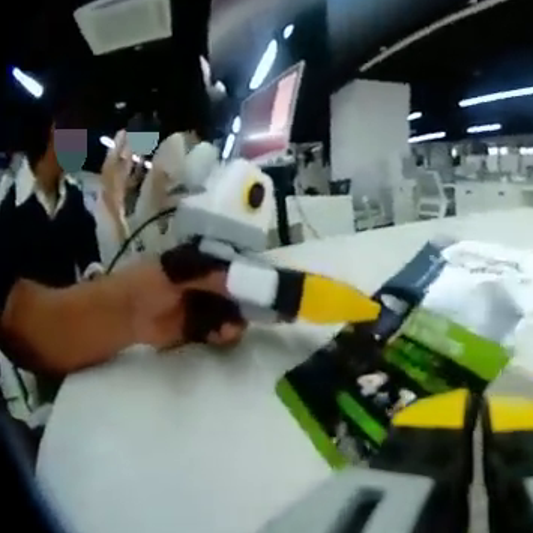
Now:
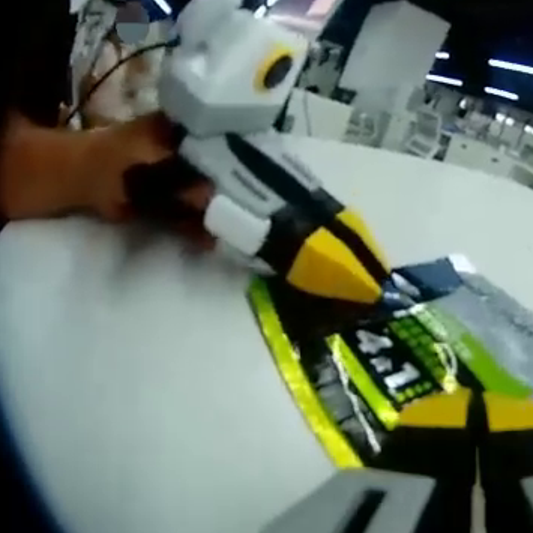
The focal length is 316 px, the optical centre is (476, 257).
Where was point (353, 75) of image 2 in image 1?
[341, 165]
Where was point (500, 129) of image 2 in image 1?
[497, 162]
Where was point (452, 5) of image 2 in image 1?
[403, 66]
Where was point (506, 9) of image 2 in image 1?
[452, 49]
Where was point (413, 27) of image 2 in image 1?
[376, 101]
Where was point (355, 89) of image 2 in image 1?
[347, 177]
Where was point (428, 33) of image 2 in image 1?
[393, 101]
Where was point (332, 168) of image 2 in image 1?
[341, 263]
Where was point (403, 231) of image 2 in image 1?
hidden
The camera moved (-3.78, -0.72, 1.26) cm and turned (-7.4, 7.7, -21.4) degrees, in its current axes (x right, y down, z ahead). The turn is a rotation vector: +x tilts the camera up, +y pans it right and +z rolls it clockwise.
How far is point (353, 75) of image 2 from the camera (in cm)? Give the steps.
In image 1: (341, 165)
Lens distortion: too large to triangulate
Depth ≈ 377.5 cm
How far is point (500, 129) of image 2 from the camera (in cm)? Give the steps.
In image 1: (497, 162)
Lens distortion: too large to triangulate
Depth ≈ 495.1 cm
